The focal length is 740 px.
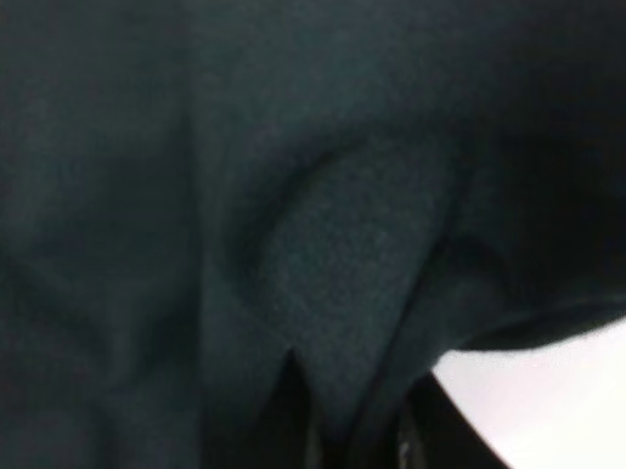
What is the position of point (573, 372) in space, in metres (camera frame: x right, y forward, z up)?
(0.088, 0.253, -0.047)

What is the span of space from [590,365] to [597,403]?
0.017 meters

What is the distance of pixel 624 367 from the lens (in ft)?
0.849

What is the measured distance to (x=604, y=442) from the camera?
0.884 ft

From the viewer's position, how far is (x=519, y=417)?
9.99 inches

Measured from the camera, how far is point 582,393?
25.8 cm

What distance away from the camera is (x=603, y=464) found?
27.3 centimetres

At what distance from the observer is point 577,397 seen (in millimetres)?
258

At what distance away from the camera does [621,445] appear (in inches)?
10.70

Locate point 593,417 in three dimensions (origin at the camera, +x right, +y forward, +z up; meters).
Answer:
(0.099, 0.263, -0.064)

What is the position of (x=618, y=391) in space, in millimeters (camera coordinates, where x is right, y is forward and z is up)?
(107, 262, -55)

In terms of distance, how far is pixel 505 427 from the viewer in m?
0.253

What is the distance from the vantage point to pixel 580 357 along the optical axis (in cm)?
25.2
